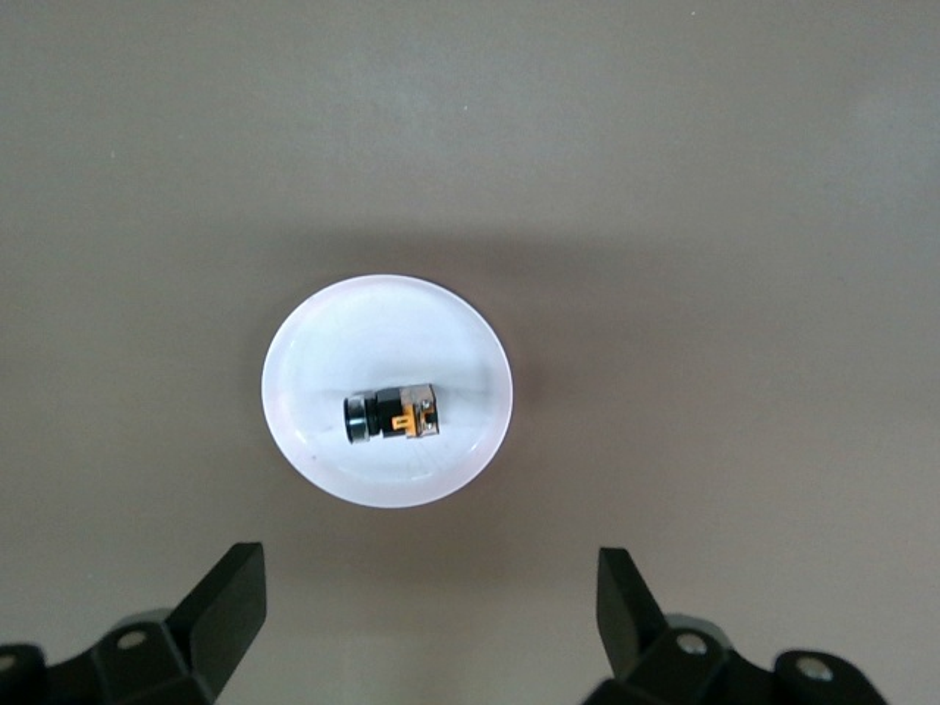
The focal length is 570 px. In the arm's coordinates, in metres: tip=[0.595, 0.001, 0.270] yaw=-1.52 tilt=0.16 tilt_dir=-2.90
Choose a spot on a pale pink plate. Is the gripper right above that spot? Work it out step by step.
Pale pink plate: at (384, 331)
Where the gripper would land: (443, 335)
Offset right in the image ≈ -0.044 m
Offset up in the image ≈ 0.004 m
Image right, in the arm's axes = (cos(yaw), sin(yaw)) = (cos(-1.52), sin(-1.52)) = (0.051, -0.999)
Image up, in the arm's axes = (-sin(yaw), cos(yaw)) = (0.999, 0.051)
Move = offset right · image right + offset up · image up = -0.044 · (0.051, -0.999) + 0.004 · (0.999, 0.051) = (0.002, 0.044) m
Goal = tip + move = (0.595, 0.001) + (0.002, 0.044) = (0.597, 0.045) m
Distance to move = √(0.002² + 0.044²) = 0.044 m
Lined up (within 0.02 m)? 0.044 ≥ 0.02, so no
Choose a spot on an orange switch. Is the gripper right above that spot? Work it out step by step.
Orange switch: at (392, 416)
Where the gripper would land: (443, 335)
Offset right in the image ≈ -0.038 m
Offset up in the image ≈ -0.050 m
Image right, in the arm's axes = (cos(yaw), sin(yaw)) = (cos(-1.52), sin(-1.52)) = (0.051, -0.999)
Image up, in the arm's axes = (-sin(yaw), cos(yaw)) = (0.999, 0.051)
Move = offset right · image right + offset up · image up = -0.038 · (0.051, -0.999) + (-0.050) · (0.999, 0.051) = (-0.052, 0.035) m
Goal = tip + move = (0.595, 0.001) + (-0.052, 0.035) = (0.543, 0.036) m
Distance to move = √((-0.052)² + 0.035²) = 0.063 m
Lined up (within 0.02 m)? 0.063 ≥ 0.02, so no
